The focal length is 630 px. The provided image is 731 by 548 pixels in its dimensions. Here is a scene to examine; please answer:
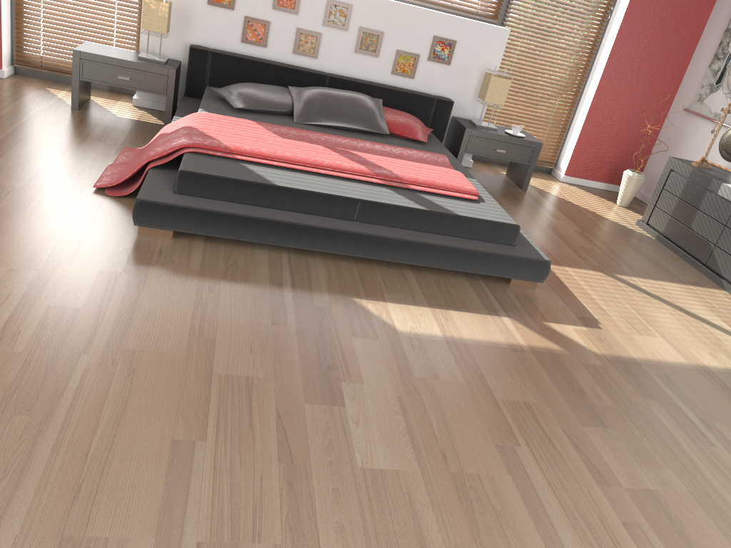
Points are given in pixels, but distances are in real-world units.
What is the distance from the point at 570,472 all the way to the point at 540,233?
2.56 metres

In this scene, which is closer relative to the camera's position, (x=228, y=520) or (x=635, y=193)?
(x=228, y=520)

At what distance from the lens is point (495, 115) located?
5870 millimetres

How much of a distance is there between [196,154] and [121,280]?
97 centimetres

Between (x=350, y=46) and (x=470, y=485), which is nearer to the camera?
(x=470, y=485)

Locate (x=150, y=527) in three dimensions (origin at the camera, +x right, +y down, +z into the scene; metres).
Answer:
(-0.54, 0.64, 1.60)

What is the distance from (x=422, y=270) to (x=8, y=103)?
3.17 meters

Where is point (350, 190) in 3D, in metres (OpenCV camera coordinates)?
(-0.08, -0.45, 3.39)

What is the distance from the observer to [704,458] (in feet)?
7.99

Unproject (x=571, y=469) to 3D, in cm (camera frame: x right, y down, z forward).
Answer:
(71, 68, 219)

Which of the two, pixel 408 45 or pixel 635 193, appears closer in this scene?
pixel 408 45

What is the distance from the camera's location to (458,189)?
3.74m

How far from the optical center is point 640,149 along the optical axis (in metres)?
5.52

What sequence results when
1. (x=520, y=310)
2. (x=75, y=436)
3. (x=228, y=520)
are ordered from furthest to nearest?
(x=520, y=310) → (x=75, y=436) → (x=228, y=520)

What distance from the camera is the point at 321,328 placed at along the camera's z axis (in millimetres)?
2652

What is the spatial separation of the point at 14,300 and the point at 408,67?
3831 mm

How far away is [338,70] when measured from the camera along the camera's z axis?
520 cm

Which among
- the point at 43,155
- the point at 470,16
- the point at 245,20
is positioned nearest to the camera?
the point at 43,155

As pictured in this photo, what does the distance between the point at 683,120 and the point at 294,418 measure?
5.14 metres

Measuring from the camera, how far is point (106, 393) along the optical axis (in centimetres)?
200

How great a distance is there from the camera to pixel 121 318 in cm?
239

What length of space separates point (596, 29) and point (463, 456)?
190 inches

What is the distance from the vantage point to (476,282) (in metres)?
3.46
